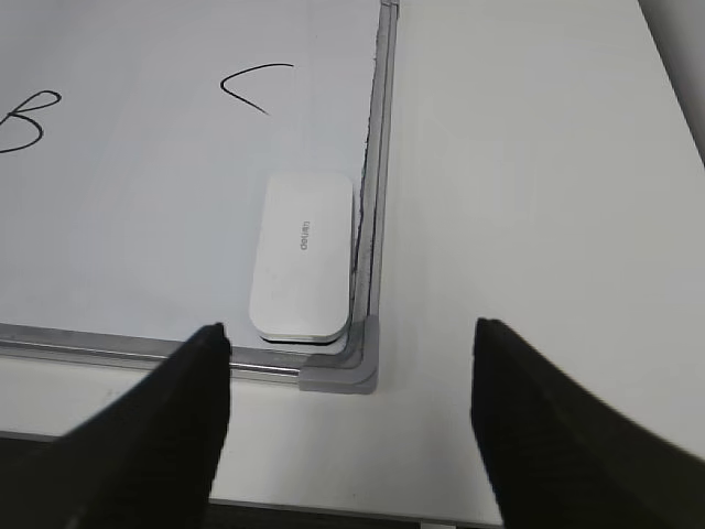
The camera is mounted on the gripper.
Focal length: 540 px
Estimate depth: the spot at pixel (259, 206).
roughly 40.0 centimetres
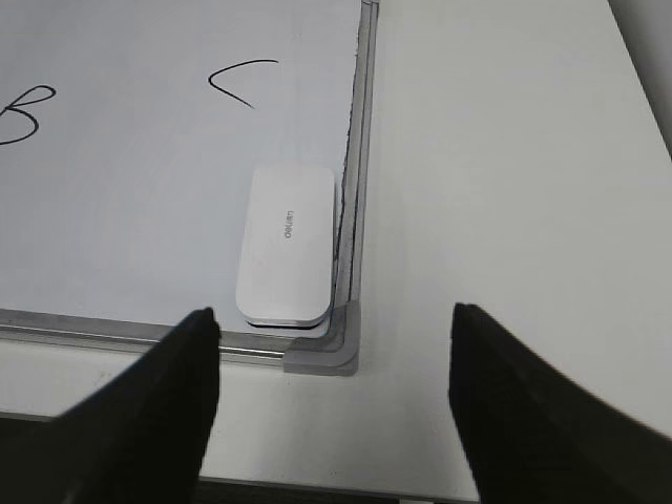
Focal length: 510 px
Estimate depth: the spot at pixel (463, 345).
roughly 11.0 centimetres
